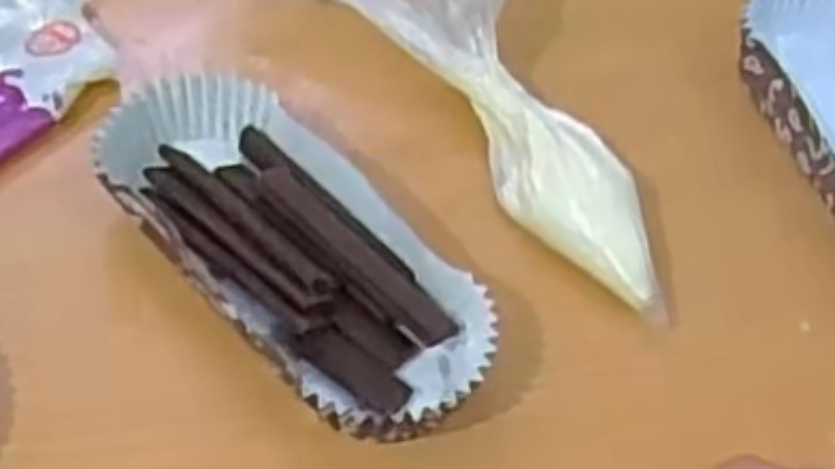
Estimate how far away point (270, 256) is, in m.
0.402
